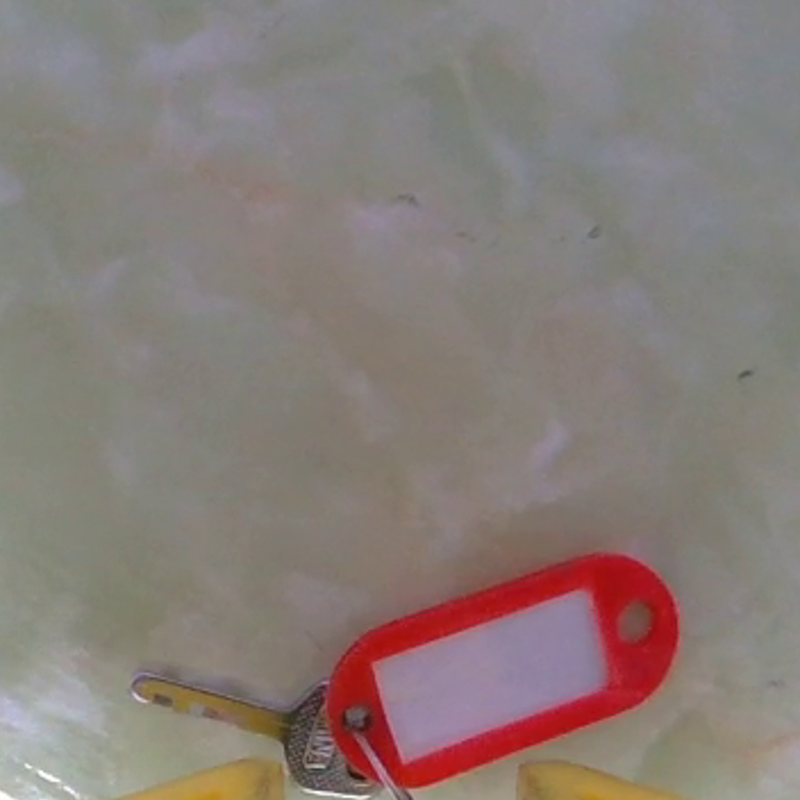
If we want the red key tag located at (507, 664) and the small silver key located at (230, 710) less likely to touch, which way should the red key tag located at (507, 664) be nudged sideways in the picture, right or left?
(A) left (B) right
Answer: B
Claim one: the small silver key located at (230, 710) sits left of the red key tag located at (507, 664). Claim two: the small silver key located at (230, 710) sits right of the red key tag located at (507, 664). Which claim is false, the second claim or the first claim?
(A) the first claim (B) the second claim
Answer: B
